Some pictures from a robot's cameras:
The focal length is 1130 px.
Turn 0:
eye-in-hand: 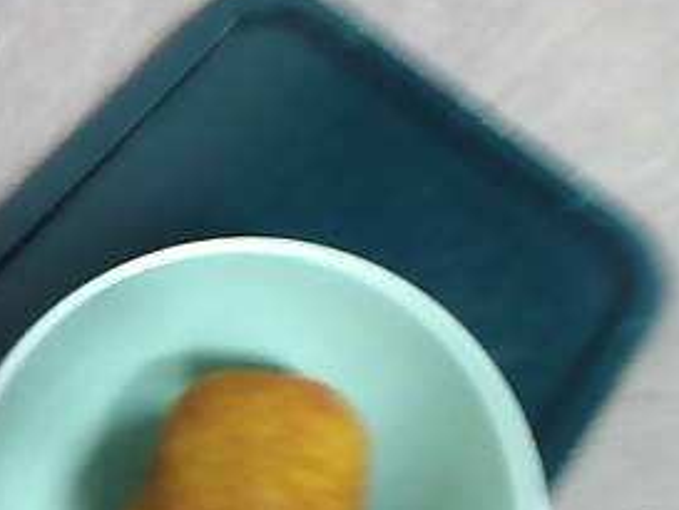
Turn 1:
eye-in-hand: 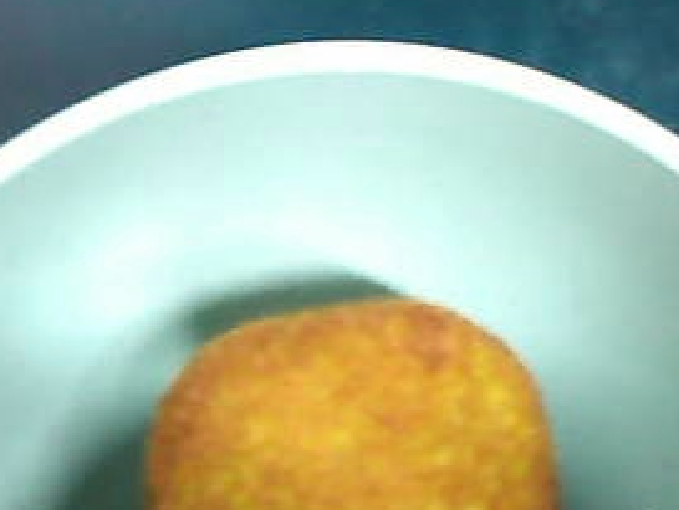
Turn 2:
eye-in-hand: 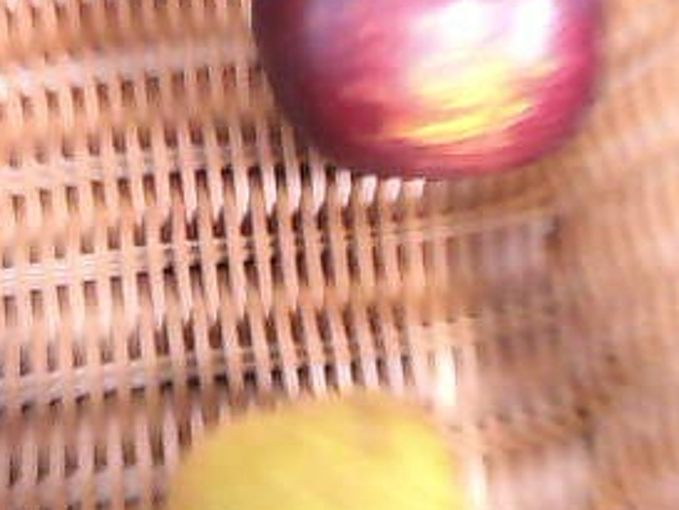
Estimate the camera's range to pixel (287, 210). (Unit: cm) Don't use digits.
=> Twenty-four centimetres.
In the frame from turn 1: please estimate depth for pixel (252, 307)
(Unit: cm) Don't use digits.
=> Sixteen centimetres.
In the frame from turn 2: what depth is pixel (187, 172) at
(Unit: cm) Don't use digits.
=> Twenty-three centimetres.
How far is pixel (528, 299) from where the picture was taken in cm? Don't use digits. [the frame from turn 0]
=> Thirty-three centimetres.
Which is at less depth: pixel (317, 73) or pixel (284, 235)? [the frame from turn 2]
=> Pixel (317, 73).
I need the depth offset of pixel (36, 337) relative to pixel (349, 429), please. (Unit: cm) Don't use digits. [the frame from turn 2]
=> Five centimetres.
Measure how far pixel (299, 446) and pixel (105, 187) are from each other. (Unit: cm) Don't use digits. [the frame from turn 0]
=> Eleven centimetres.
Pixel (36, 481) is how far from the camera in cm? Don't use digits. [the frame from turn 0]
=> Twenty-six centimetres.
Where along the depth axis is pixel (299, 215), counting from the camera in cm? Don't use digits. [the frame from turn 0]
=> Thirty-three centimetres.
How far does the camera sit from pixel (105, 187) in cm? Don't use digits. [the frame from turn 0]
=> Thirty-two centimetres.
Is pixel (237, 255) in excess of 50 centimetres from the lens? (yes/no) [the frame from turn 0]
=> No.
